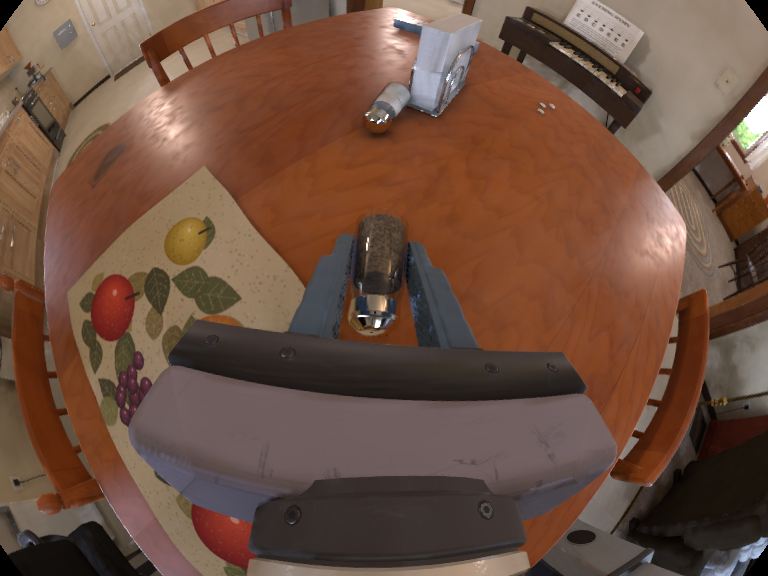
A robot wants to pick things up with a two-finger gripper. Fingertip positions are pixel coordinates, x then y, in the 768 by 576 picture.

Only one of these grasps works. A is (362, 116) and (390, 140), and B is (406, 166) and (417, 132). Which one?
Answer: A

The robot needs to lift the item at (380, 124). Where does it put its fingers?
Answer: [[353, 122], [400, 131]]

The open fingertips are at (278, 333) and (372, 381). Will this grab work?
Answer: No

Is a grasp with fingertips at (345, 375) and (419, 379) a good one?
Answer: No

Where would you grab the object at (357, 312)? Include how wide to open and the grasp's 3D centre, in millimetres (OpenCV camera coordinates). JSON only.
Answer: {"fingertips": [[372, 355], [374, 292]], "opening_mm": 44, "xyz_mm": [-7, 24, 188]}

